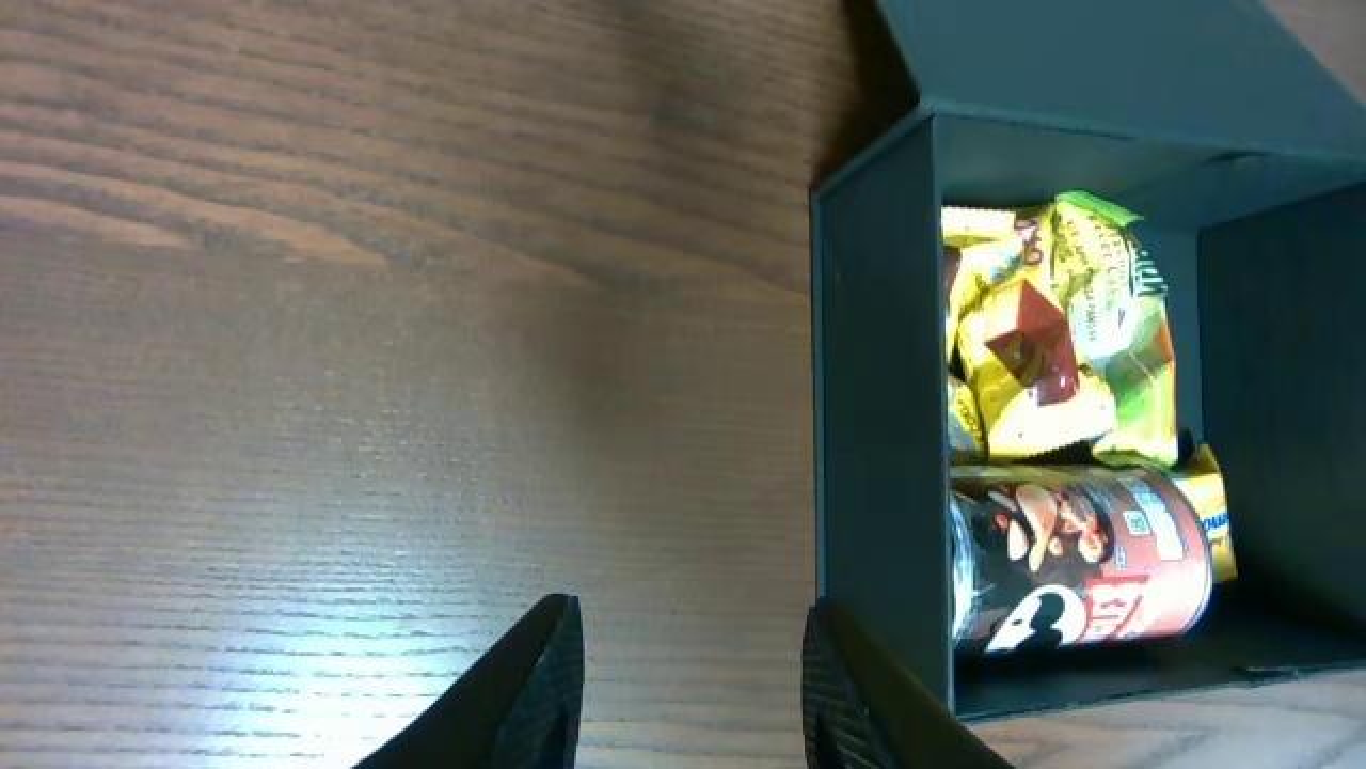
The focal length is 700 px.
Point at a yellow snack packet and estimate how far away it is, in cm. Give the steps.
Position in the image: (1198, 477)
Edges: (1189, 460), (1235, 564)
Apparent size = √((1235 - 1189)² + (564 - 460)²) = 114 px
Physical size ≈ 5.0 cm
Distance from the camera = focal length · physical size / apparent size = 700 · 5.0 / 114 = 30.7 cm
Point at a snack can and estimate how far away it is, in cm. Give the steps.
Position in the image: (1083, 569)
Edges: (1079, 469), (1085, 642)
Apparent size = √((1085 - 1079)² + (642 - 469)²) = 173 px
Physical size ≈ 5.7 cm
Distance from the camera = focal length · physical size / apparent size = 700 · 5.7 / 173 = 23.1 cm
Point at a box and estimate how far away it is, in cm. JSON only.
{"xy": [1155, 103], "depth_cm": 23.6}
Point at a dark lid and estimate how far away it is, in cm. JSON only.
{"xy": [1183, 71], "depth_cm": 25.2}
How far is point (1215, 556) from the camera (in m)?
0.292
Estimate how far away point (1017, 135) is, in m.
0.221
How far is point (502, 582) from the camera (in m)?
0.245
